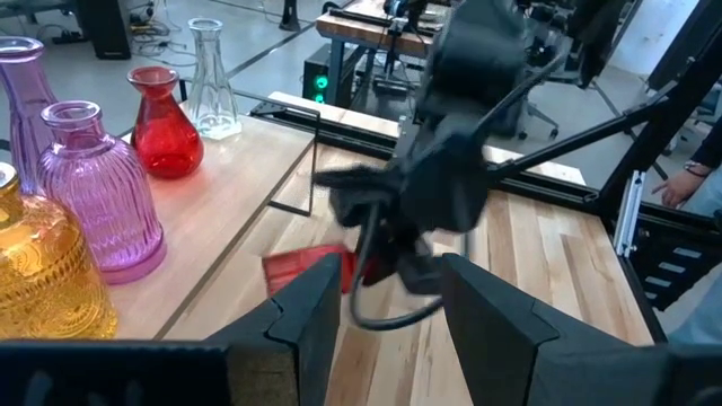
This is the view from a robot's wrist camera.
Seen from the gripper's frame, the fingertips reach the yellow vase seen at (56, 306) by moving 17 centimetres to the left, 6 centimetres down and 7 centimetres forward.
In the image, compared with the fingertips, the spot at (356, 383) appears lower.
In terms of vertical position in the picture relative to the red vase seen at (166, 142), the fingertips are further down.
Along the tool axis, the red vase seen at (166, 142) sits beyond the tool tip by 27 centimetres.
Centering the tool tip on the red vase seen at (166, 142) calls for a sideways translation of 21 centimetres to the left.
